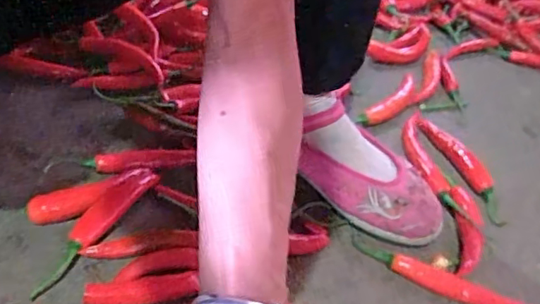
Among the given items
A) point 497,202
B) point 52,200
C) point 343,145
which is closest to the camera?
point 52,200

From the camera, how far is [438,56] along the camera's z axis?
29.98 inches

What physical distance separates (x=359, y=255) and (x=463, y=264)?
8.5cm

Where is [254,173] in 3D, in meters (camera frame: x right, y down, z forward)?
(-0.010, 0.013, 0.344)

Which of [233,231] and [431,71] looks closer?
[233,231]

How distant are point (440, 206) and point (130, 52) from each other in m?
0.367

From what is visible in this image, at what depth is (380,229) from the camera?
0.512 m

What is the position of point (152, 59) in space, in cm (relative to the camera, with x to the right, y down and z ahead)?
(-13.4, -10.5, 61.5)

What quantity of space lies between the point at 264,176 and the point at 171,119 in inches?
9.67

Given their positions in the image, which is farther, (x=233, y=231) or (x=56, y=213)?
(x=56, y=213)

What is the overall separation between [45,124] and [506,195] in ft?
1.566

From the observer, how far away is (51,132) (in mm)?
531

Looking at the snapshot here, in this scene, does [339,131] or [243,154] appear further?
[339,131]

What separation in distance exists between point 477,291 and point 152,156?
306 millimetres

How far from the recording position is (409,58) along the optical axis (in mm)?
755

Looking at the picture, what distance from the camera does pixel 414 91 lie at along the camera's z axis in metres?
0.698

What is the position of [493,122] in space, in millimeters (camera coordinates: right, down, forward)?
(262, -35, 700)

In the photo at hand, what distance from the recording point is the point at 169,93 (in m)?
0.592

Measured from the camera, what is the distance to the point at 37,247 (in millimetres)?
428

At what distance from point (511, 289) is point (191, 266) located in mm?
274

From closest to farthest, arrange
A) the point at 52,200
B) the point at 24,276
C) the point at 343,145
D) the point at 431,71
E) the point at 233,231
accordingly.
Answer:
1. the point at 233,231
2. the point at 24,276
3. the point at 52,200
4. the point at 343,145
5. the point at 431,71

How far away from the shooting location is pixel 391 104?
66.5cm

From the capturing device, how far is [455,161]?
60.6cm
